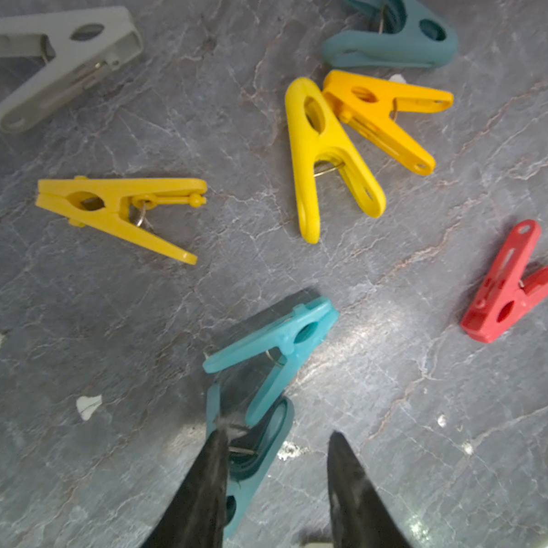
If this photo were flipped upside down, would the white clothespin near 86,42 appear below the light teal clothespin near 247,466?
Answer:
yes
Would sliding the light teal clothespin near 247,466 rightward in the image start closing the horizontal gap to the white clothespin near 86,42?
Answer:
no
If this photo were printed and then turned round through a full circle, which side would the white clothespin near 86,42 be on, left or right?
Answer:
left
